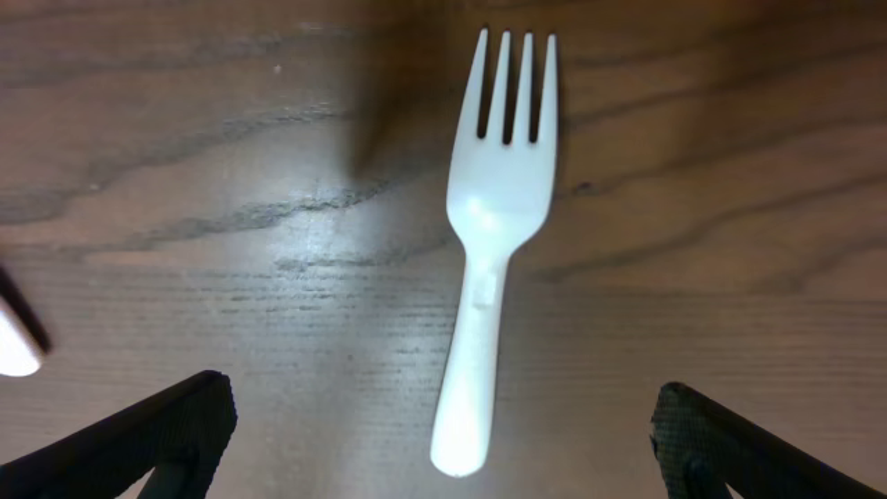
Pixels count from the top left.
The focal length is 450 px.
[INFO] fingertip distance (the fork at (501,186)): 5.6 cm
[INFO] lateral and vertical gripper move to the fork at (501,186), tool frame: 1.5 cm right / 3.8 cm up
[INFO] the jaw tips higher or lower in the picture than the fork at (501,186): lower
